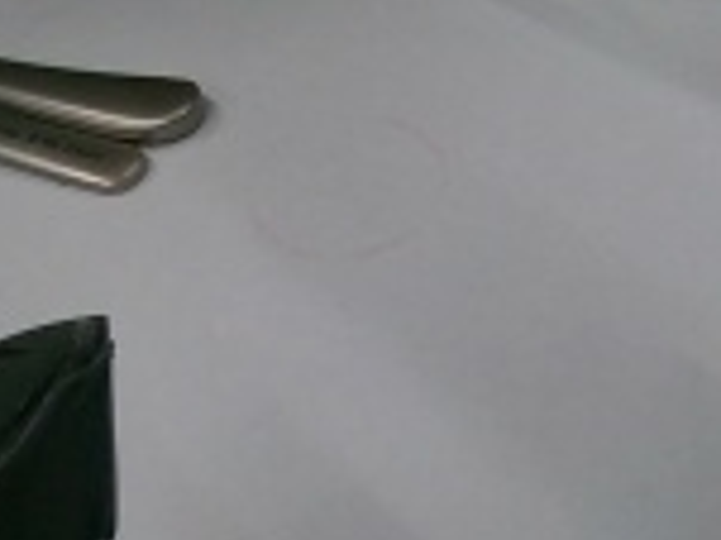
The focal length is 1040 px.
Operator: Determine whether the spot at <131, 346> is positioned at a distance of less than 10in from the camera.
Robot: yes
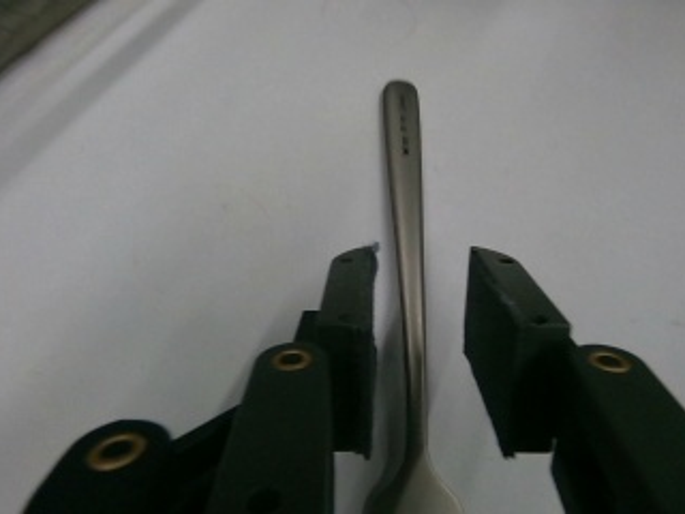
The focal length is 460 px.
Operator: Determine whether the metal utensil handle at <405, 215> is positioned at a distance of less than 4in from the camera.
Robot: no
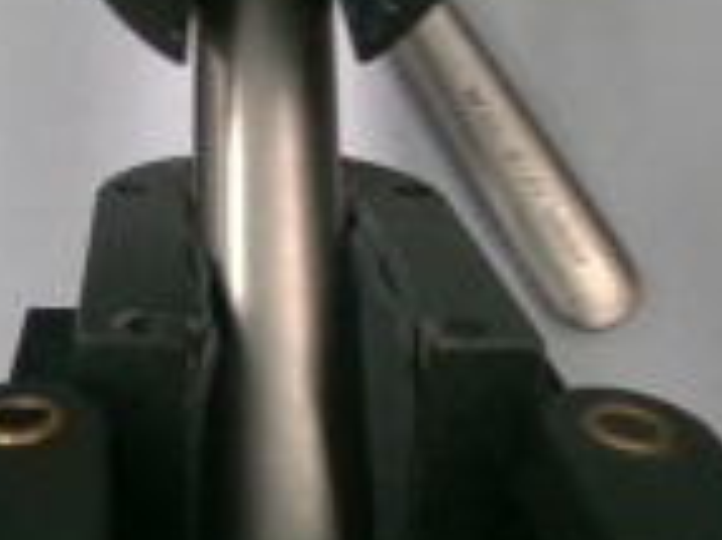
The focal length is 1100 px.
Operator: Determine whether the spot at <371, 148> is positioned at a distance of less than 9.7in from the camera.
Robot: yes
